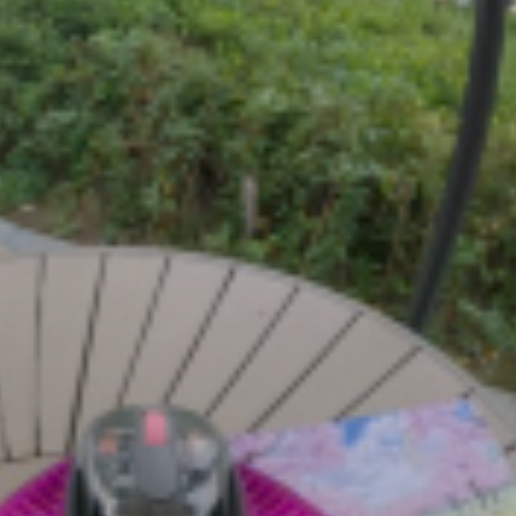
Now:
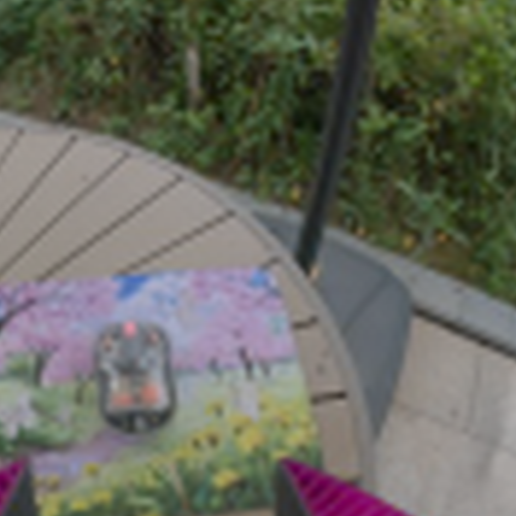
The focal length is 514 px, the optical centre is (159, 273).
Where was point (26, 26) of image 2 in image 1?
[70, 148]
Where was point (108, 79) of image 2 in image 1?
[160, 207]
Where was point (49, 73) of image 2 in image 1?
[95, 199]
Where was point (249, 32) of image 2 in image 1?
[308, 160]
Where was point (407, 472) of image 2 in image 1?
out of view
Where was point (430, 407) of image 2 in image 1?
out of view
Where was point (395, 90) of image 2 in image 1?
hidden
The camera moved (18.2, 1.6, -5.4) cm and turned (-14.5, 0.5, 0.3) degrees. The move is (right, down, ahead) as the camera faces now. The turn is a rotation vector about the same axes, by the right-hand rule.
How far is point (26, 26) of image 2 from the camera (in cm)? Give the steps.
In image 1: (70, 148)
Lens distortion: too large to triangulate
Estimated depth ≈ 202.8 cm
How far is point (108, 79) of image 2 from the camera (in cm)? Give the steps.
In image 1: (160, 207)
Lens distortion: too large to triangulate
Estimated depth ≈ 185.1 cm
